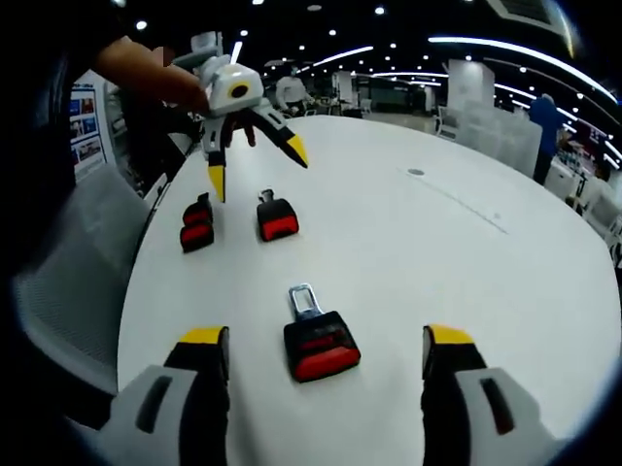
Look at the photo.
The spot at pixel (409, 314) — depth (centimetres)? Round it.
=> The spot at pixel (409, 314) sits 16 cm from the camera.
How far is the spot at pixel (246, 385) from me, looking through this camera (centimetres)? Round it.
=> In this image, the depth of the spot at pixel (246, 385) is roughly 12 cm.
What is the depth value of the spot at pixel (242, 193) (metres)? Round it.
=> Seen from the camera, the spot at pixel (242, 193) lies at a depth of 0.39 m.
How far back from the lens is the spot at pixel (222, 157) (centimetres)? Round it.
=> The z-distance from the camera to the spot at pixel (222, 157) is 23 cm.
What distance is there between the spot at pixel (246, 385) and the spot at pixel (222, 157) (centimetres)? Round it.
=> From the spot at pixel (246, 385) to the spot at pixel (222, 157) it is 25 cm.
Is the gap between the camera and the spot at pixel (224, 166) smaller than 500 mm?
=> Yes.
